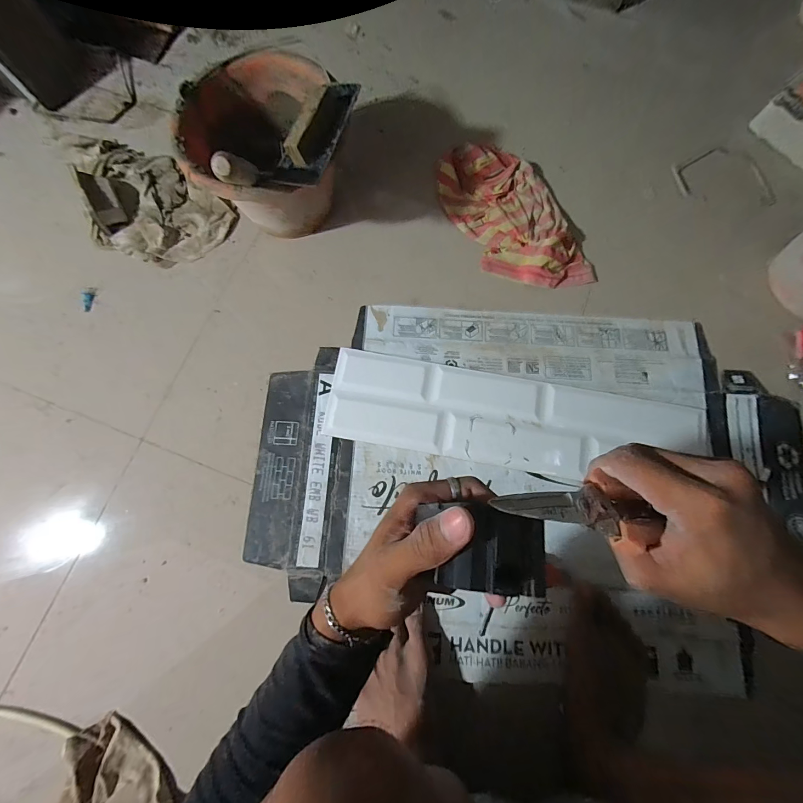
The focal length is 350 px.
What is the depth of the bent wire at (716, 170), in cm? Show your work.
Edges: (671, 170), (768, 180)
Physical size ≈ 18.0 cm
Apparent size = √((768 − 671)² + (180 − 170)²) = 98 px
Depth = focal length × physical size ÷ apparent size = 350 × 18.0 ÷ 98 = 64.3 cm
